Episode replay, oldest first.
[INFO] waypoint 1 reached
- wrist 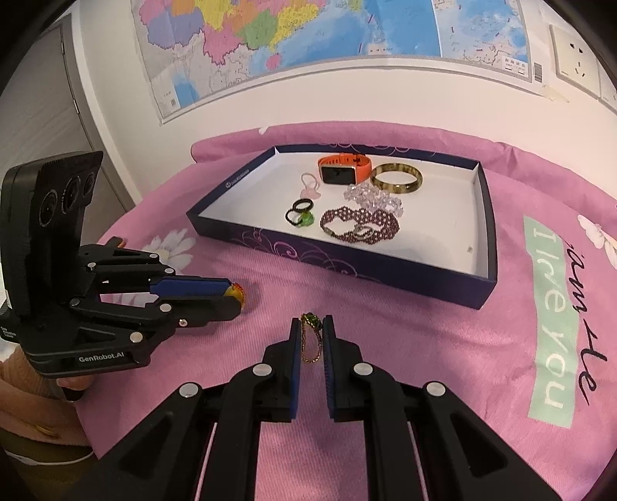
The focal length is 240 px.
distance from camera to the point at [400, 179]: 0.248 meters
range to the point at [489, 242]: 0.138 meters
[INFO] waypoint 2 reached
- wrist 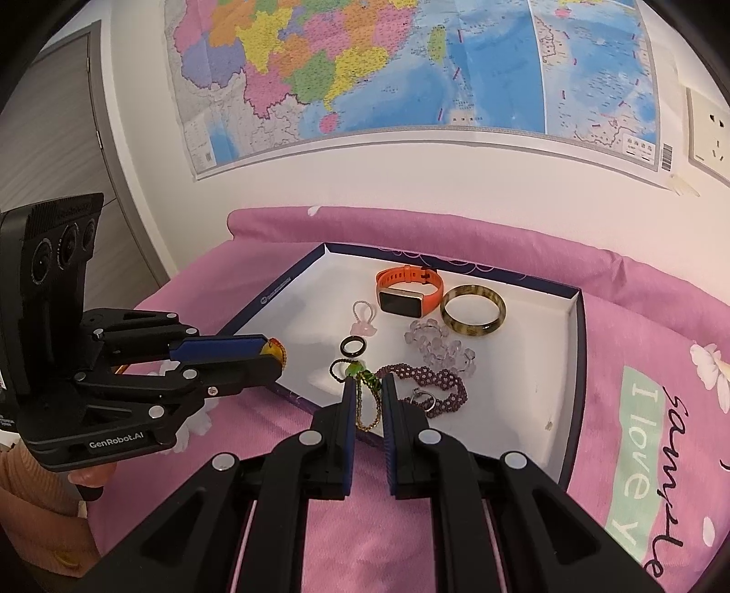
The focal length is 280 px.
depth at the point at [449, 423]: 0.174 meters
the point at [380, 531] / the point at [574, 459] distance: 0.118 meters
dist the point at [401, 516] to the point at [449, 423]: 0.071 meters
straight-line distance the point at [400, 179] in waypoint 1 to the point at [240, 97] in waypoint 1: 0.382 meters
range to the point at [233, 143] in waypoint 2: 0.438 meters
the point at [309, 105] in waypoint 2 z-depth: 0.311 meters
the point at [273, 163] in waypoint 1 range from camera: 0.338 meters
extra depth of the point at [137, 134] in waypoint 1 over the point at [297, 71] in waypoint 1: 0.380 meters
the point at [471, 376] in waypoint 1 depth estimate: 0.103 meters
